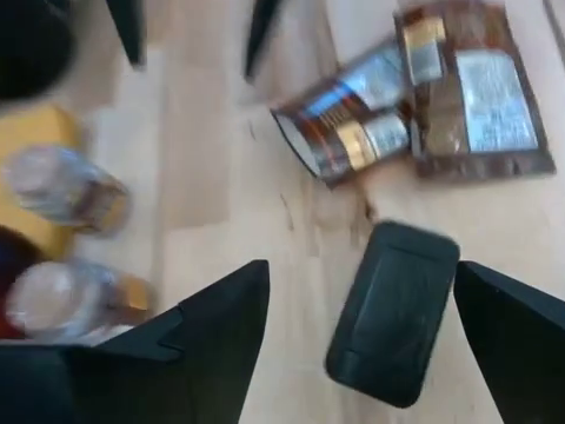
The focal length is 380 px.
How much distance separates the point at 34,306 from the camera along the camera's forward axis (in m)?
0.184

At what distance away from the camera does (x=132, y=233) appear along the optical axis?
25.9 cm

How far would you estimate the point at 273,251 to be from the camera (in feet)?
0.758

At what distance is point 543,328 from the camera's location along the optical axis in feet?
0.204

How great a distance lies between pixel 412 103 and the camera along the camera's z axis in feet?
0.750

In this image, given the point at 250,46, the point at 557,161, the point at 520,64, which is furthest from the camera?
the point at 520,64

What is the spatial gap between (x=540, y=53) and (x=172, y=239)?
0.905ft

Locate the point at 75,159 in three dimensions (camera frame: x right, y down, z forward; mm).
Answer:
(-119, -30, 233)

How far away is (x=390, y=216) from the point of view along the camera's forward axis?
22.3 cm

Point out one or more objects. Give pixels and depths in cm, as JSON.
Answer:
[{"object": "packets", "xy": [459, 95], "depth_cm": 22.3}]

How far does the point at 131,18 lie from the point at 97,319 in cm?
14.1

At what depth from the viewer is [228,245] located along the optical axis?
0.240 meters

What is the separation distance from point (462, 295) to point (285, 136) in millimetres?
170

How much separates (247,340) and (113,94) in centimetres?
28.8

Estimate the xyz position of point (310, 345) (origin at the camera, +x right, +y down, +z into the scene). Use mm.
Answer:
(15, 72, 205)

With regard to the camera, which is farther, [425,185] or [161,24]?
[161,24]

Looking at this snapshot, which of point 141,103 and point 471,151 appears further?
point 141,103

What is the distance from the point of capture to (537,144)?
214 mm
